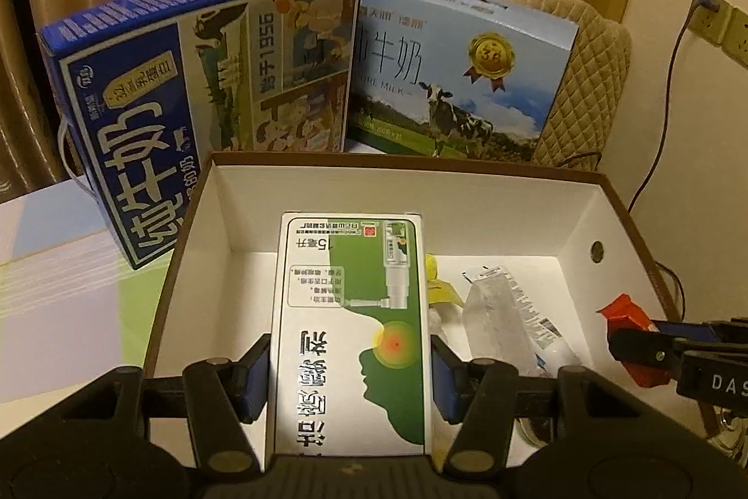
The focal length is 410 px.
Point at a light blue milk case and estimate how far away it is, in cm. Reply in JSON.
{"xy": [462, 68], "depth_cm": 37.8}
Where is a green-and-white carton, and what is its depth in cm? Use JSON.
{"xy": [351, 334], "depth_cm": 13.5}
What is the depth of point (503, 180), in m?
0.324
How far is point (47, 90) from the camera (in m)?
1.023
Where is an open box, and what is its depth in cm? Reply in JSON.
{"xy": [634, 246], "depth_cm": 27.9}
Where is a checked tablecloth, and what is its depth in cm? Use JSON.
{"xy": [30, 290], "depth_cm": 32.7}
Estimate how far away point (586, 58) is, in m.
0.587
